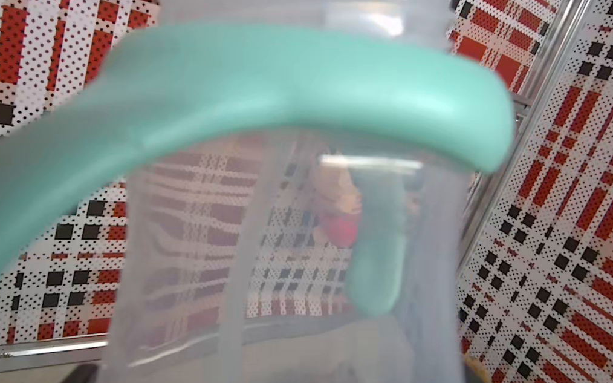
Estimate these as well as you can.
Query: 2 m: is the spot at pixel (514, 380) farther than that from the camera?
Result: No.
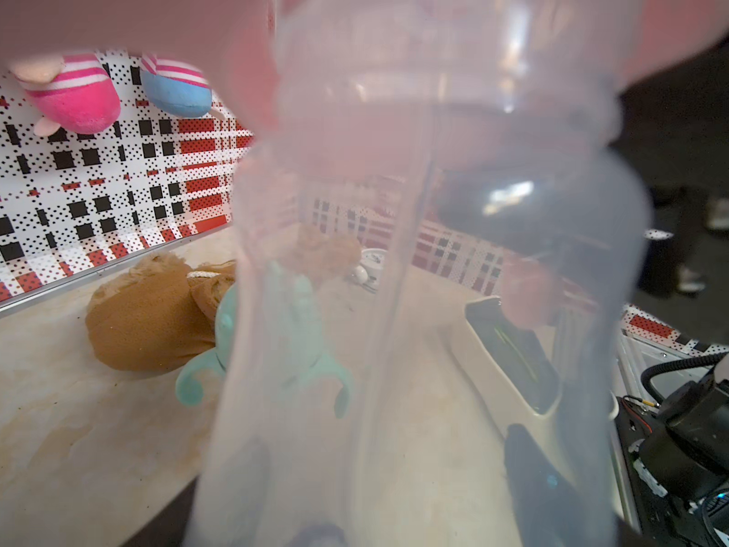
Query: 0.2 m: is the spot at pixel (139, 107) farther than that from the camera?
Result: Yes.
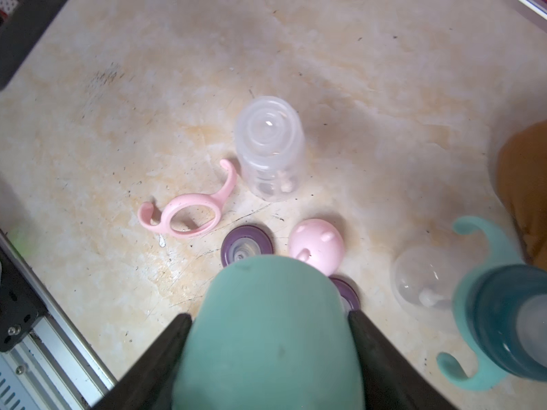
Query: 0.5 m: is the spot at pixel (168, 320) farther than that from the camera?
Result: No.
